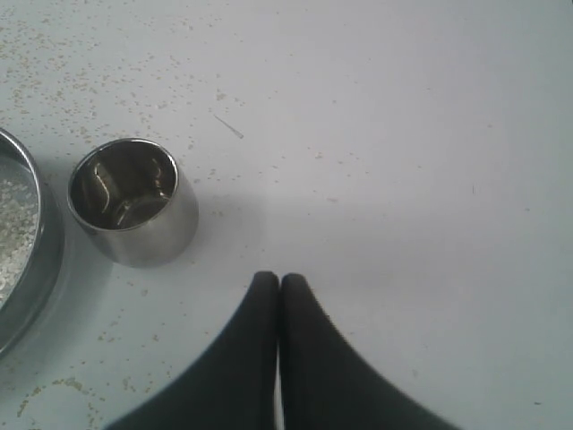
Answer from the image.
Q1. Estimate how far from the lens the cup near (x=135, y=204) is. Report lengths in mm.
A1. That's 367 millimeters.

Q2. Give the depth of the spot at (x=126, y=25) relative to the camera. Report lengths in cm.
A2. Somewhere near 50.3 centimeters.

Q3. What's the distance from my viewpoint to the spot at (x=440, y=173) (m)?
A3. Roughly 0.389 meters.

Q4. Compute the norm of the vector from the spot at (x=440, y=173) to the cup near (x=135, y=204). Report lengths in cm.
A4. My estimate is 26.2 centimeters.

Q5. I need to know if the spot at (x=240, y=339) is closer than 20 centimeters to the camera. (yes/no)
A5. yes

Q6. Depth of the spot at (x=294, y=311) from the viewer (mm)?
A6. Its depth is about 101 millimeters.

